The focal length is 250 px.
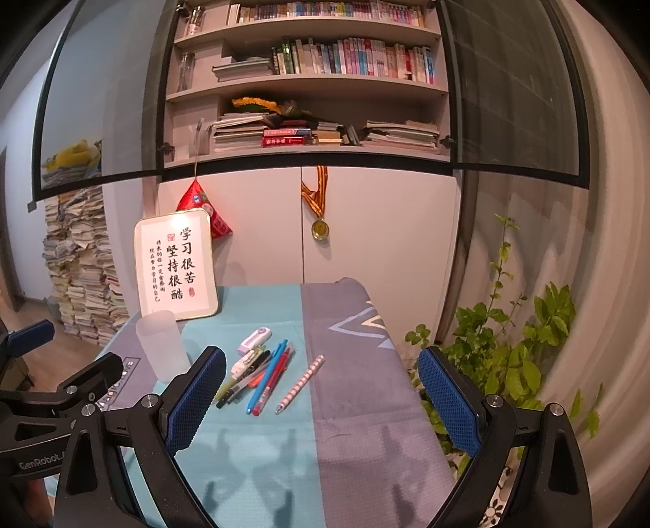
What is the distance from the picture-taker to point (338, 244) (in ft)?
2.648

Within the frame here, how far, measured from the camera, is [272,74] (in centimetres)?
63.8

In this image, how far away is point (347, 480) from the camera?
203mm

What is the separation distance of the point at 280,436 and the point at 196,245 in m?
0.426

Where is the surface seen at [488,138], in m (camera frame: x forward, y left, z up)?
(0.544, -0.500, 0.420)

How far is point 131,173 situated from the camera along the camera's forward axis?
54.6 centimetres

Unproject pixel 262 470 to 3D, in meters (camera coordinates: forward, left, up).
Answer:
(0.212, 0.067, -0.214)

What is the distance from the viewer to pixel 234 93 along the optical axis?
68.8 centimetres

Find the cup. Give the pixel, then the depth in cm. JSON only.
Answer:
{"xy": [161, 345], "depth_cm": 29.7}

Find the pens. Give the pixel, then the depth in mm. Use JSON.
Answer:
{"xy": [260, 378], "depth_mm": 340}

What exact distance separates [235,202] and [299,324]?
0.478m

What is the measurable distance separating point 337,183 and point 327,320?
1.447 feet

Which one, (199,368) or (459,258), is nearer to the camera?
(199,368)

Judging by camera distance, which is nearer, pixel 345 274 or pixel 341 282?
pixel 341 282

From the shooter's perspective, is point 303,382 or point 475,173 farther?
point 475,173

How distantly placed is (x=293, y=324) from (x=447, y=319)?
73.8cm

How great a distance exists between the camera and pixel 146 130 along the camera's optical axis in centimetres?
57.9

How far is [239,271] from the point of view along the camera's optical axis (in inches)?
32.94

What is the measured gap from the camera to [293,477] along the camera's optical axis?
0.675ft
